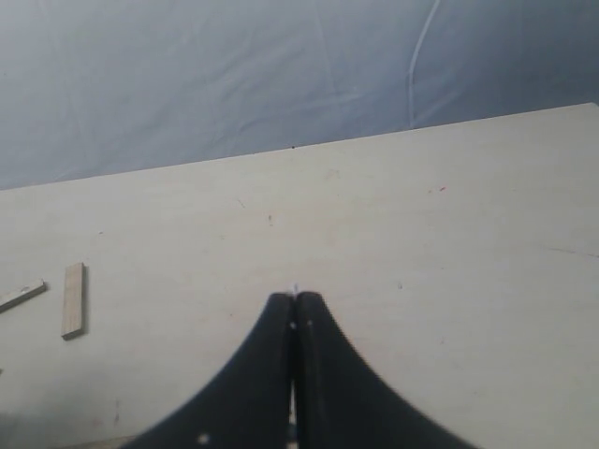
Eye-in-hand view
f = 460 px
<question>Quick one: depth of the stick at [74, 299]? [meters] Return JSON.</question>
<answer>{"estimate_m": 0.46}</answer>
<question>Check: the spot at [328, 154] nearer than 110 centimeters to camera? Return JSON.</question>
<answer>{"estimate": true}</answer>
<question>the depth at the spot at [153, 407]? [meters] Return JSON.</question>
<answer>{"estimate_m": 0.34}</answer>
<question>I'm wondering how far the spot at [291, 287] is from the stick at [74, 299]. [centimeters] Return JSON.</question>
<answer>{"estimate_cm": 22}</answer>
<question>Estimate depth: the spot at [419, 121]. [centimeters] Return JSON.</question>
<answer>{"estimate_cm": 85}</answer>
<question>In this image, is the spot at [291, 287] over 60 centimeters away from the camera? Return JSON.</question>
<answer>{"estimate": false}</answer>
